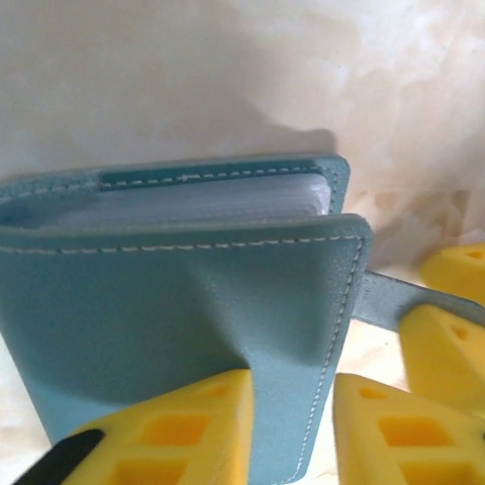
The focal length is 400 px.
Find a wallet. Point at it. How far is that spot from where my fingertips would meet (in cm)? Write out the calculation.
Where the fingertips would meet: at (293, 390), depth ≈ 9.4 cm
Wallet: at (136, 282), depth ≈ 7.0 cm
Forward = object depth - fingertip depth = 7.0 - 9.4 = -2.4 cm
Right of the fingertips ≈ -2.8 cm
Down from the fingertips ≈ -2.8 cm
Straight-line distance = √(forward² + right² + down²) = √((-2.4)² + (-2.8)² + (-2.8)²) = 4.6 cm
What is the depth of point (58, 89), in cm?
6.9
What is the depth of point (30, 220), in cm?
7.4
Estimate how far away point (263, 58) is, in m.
0.082
